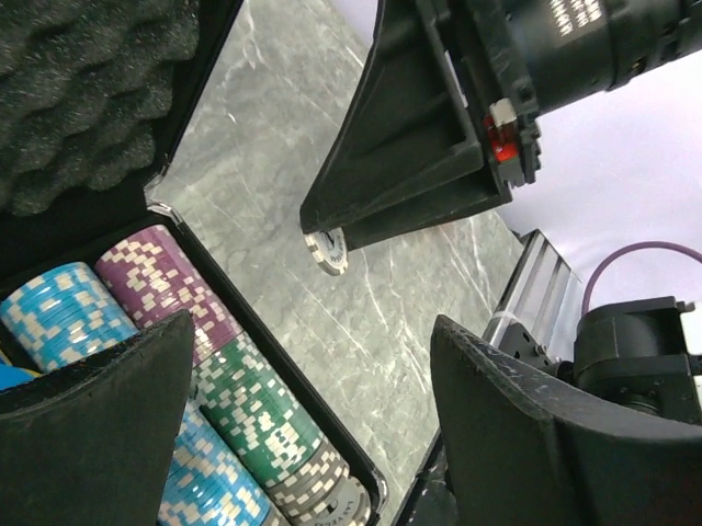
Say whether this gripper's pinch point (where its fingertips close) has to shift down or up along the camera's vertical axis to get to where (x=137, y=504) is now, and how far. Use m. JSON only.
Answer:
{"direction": "down", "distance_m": 0.034}

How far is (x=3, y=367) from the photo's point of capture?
0.17m

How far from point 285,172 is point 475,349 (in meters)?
0.29

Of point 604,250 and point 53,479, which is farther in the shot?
point 604,250

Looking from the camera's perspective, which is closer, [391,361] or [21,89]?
[21,89]

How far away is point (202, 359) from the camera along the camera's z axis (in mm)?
214

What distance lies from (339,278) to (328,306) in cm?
2.7

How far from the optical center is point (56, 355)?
18.0cm

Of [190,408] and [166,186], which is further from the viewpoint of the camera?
[166,186]

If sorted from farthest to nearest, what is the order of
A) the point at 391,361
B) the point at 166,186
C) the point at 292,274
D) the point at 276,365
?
the point at 391,361
the point at 292,274
the point at 166,186
the point at 276,365

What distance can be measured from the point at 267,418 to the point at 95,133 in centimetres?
14.6

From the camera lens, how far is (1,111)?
0.485 feet

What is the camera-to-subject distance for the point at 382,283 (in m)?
0.39

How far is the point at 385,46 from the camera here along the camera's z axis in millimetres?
186

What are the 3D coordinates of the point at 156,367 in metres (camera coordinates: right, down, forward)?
(-0.046, 0.025, 0.110)

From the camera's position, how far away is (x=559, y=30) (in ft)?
0.57

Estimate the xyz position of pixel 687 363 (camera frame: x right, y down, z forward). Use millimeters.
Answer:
(192, 57, 276)

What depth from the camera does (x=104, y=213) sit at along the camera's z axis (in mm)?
219

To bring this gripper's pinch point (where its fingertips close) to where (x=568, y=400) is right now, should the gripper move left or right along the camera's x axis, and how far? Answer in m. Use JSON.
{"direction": "right", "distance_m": 0.050}

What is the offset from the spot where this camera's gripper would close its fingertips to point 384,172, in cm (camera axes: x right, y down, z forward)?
(2.6, -5.5, 4.2)

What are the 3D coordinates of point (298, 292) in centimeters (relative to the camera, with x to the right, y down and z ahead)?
(-3.6, 2.0, 32.6)

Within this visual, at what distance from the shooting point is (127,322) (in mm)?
201

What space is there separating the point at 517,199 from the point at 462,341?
1.778 ft

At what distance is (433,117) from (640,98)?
1.417 ft

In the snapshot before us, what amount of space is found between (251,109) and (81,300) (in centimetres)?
23.8

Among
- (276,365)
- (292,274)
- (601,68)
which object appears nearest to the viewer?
(601,68)

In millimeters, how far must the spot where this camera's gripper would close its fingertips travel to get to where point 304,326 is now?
171
